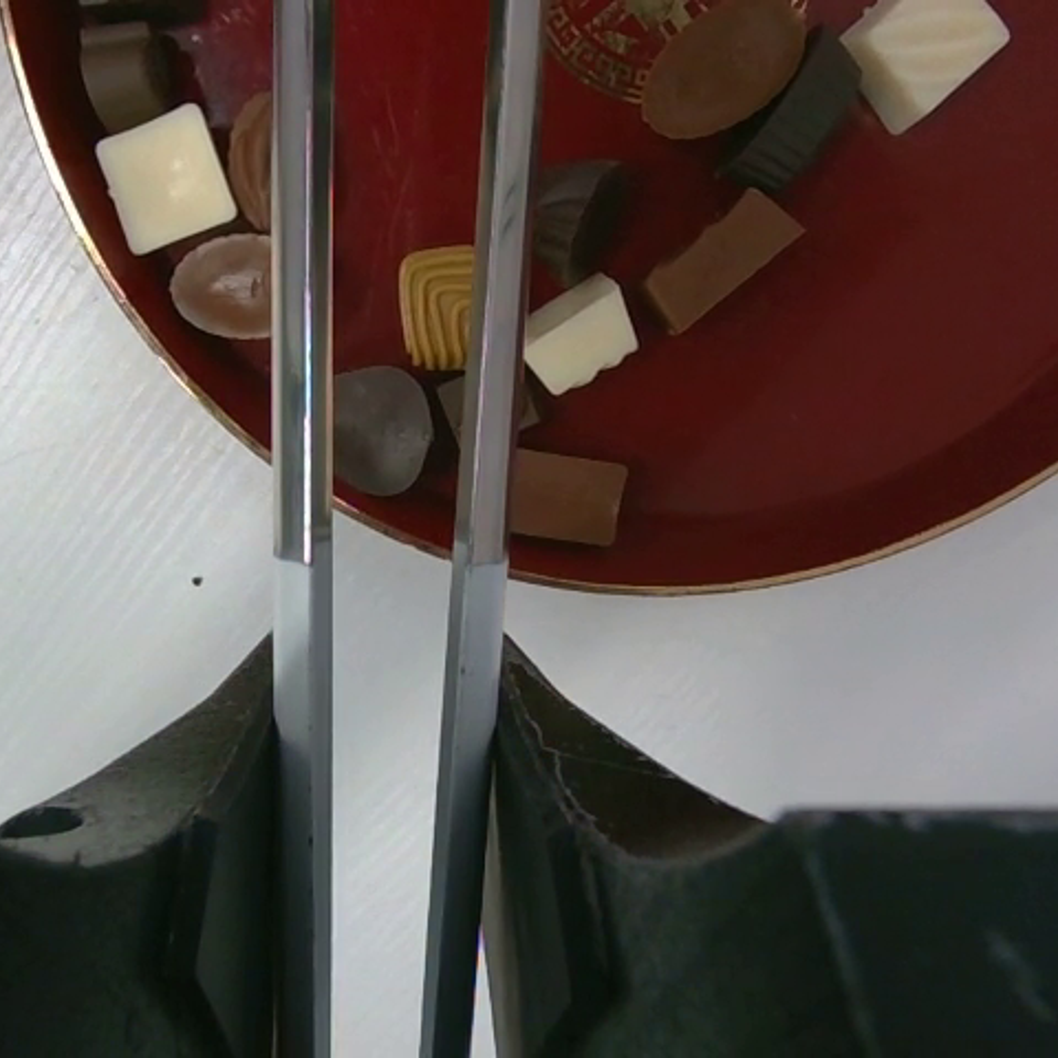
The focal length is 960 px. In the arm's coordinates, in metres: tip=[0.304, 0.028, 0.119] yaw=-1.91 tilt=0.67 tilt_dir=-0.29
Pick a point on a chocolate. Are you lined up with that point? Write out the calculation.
Chocolate: at (223, 274)
Where the gripper would land, going straight down: (402, 525)
Error right in the image ~ -0.043 m
Error up in the image ~ 0.060 m
Image right, in the arm's axes = (cos(yaw), sin(yaw)) = (cos(-1.91), sin(-1.91)) = (-0.333, -0.943)
Image up, in the arm's axes = (-sin(yaw), cos(yaw)) = (0.943, -0.333)
Move = error right * image right + error up * image up = -0.043 * (-0.333, -0.943) + 0.060 * (0.943, -0.333) = (0.071, 0.021) m
Target = tip + move = (0.304, 0.028) + (0.071, 0.021) = (0.375, 0.049) m
Length of the move = sqrt(0.071**2 + 0.021**2) = 0.074 m
Lined up (within 0.02 m)? 0.074 >= 0.02, so no
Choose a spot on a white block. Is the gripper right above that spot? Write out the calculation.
White block: at (157, 159)
Where the gripper would land, going straight down: (402, 525)
Error right in the image ~ -0.058 m
Error up in the image ~ 0.086 m
Image right, in the arm's axes = (cos(yaw), sin(yaw)) = (cos(-1.91), sin(-1.91)) = (-0.333, -0.943)
Image up, in the arm's axes = (-sin(yaw), cos(yaw)) = (0.943, -0.333)
Move = error right * image right + error up * image up = -0.058 * (-0.333, -0.943) + 0.086 * (0.943, -0.333) = (0.100, 0.026) m
Target = tip + move = (0.304, 0.028) + (0.100, 0.026) = (0.404, 0.054) m
Length of the move = sqrt(0.100**2 + 0.026**2) = 0.103 m
Lined up (within 0.02 m)? 0.103 >= 0.02, so no
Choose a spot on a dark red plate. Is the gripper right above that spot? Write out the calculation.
Dark red plate: at (1041, 247)
Where the gripper would land, going straight down: (402, 525)
Error right in the image ~ 0.156 m
Error up in the image ~ 0.067 m
Image right, in the arm's axes = (cos(yaw), sin(yaw)) = (cos(-1.91), sin(-1.91)) = (-0.333, -0.943)
Image up, in the arm's axes = (-sin(yaw), cos(yaw)) = (0.943, -0.333)
Move = error right * image right + error up * image up = 0.156 * (-0.333, -0.943) + 0.067 * (0.943, -0.333) = (0.011, -0.169) m
Target = tip + move = (0.304, 0.028) + (0.011, -0.169) = (0.315, -0.141) m
Length of the move = sqrt(0.011**2 + (-0.169)**2) = 0.169 m
Lined up (within 0.02 m)? 0.169 >= 0.02, so no
